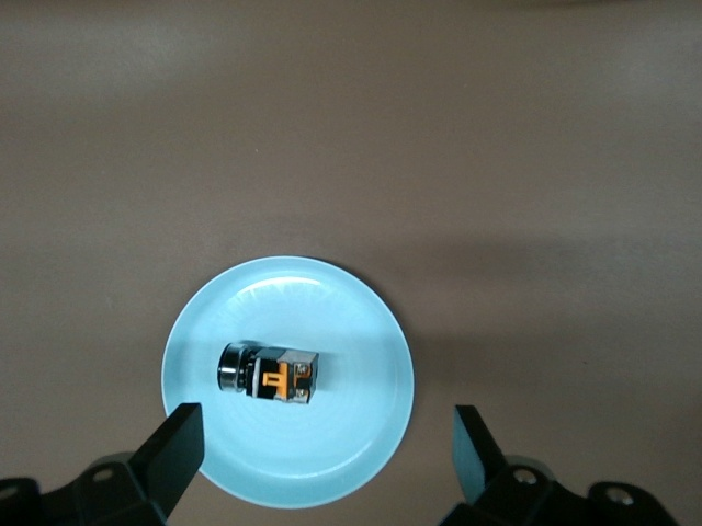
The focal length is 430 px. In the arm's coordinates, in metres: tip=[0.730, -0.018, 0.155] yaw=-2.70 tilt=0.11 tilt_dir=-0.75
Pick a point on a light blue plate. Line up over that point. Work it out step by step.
Light blue plate: at (362, 328)
Where the gripper would land: (349, 353)
Error right in the picture: about 0.010 m
Error up in the picture: about 0.019 m
Picture right, in the arm's axes = (cos(yaw), sin(yaw)) = (cos(-2.70), sin(-2.70)) = (-0.904, -0.427)
Picture up, in the arm's axes = (-sin(yaw), cos(yaw)) = (0.427, -0.904)
Move = error right * picture right + error up * picture up = 0.010 * (-0.904, -0.427) + 0.019 * (0.427, -0.904) = (-0.001, -0.021) m
Target = tip + move = (0.730, -0.018) + (-0.001, -0.021) = (0.729, -0.039) m
Length of the move = sqrt((-0.001)^2 + (-0.021)^2) = 0.021 m
Already lined up (within 0.02 m)? 0.021 >= 0.02, so no
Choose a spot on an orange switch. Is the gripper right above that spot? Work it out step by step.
Orange switch: at (268, 378)
Where the gripper would land: (349, 353)
Error right in the picture: about -0.054 m
Error up in the picture: about -0.011 m
Picture right, in the arm's axes = (cos(yaw), sin(yaw)) = (cos(-2.70), sin(-2.70)) = (-0.904, -0.427)
Picture up, in the arm's axes = (-sin(yaw), cos(yaw)) = (0.427, -0.904)
Move = error right * picture right + error up * picture up = -0.054 * (-0.904, -0.427) + (-0.011) * (0.427, -0.904) = (0.044, 0.033) m
Target = tip + move = (0.730, -0.018) + (0.044, 0.033) = (0.774, 0.015) m
Length of the move = sqrt(0.044^2 + 0.033^2) = 0.055 m
Lined up (within 0.02 m)? 0.055 >= 0.02, so no
